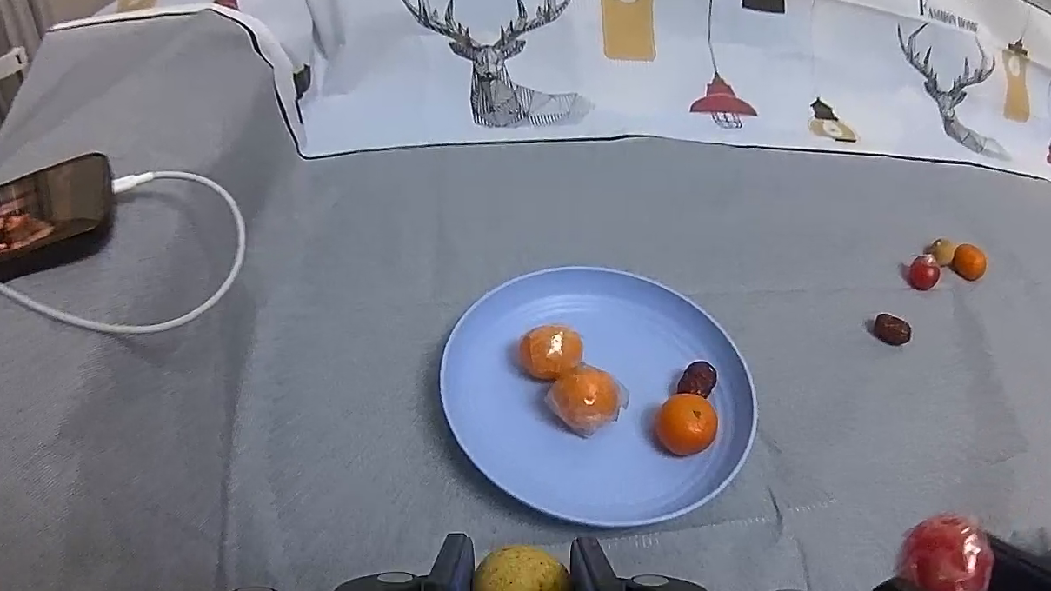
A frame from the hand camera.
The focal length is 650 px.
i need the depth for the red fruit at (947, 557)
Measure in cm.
14.9 centimeters
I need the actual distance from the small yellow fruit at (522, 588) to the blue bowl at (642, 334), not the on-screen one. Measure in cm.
34.0 centimeters
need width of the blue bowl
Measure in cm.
20.1 centimeters
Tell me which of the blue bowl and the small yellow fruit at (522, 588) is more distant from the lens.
the blue bowl
